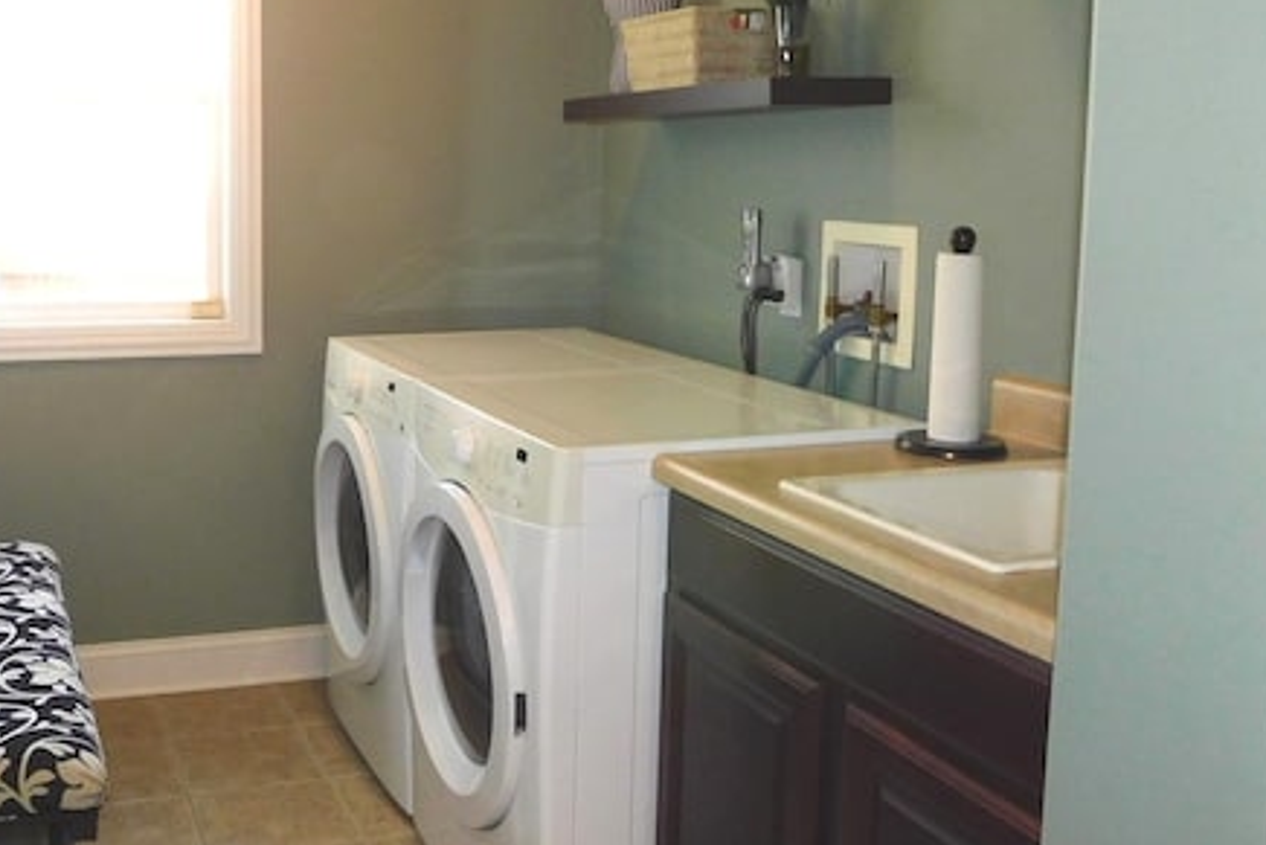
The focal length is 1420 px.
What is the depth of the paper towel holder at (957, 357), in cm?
203.9
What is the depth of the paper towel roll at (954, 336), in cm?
202.0
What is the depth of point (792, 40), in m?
2.555
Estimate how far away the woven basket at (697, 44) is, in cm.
261.5
